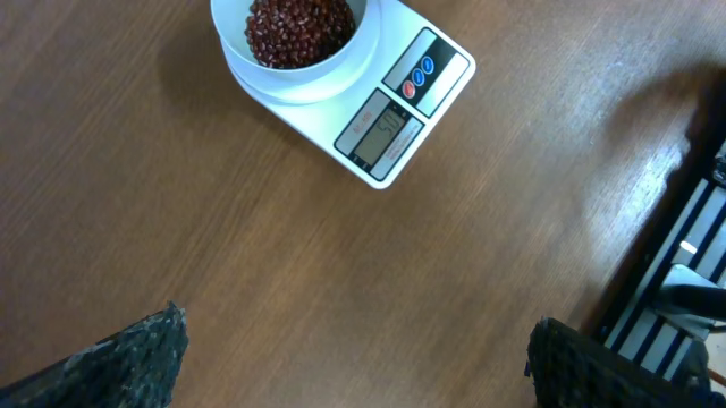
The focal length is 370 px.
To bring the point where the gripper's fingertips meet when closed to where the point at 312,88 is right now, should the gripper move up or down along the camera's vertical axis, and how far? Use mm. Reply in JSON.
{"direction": "up", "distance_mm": 133}

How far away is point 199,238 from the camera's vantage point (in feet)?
1.130

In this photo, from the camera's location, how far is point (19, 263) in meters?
0.346

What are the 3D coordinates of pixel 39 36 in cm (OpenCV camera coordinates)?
(-32.9, -17.1, 37.0)

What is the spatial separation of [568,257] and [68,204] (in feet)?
1.559

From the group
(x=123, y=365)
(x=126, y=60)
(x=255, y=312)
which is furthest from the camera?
(x=126, y=60)

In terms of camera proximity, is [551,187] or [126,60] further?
[126,60]

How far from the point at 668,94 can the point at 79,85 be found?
577 millimetres

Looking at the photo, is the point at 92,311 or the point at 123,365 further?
the point at 92,311

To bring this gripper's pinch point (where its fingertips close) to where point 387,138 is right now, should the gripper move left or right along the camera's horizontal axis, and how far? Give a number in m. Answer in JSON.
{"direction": "right", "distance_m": 0.022}

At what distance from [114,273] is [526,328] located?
0.385m

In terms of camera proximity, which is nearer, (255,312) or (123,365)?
(123,365)

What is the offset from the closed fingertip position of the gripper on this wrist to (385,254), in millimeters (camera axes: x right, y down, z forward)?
(21, 12, 244)

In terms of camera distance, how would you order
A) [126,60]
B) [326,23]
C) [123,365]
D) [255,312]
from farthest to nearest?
[126,60] > [255,312] > [326,23] > [123,365]

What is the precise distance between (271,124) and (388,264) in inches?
6.84

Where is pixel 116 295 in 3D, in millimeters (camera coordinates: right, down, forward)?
(-231, 84, 341)

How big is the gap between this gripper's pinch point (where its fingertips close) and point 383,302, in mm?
247

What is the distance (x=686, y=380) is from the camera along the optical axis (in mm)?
308

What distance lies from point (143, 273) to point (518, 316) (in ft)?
1.143

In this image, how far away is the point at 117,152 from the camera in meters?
0.355

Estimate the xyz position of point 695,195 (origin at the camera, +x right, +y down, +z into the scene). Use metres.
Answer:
(0.295, -0.008, 0.323)

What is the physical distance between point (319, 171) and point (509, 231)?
0.186 metres

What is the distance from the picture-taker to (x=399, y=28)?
33.8cm

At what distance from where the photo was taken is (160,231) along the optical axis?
346 millimetres

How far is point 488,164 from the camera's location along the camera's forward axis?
1.135ft

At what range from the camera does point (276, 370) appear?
330 millimetres

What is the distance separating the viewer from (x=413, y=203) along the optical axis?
13.53 inches
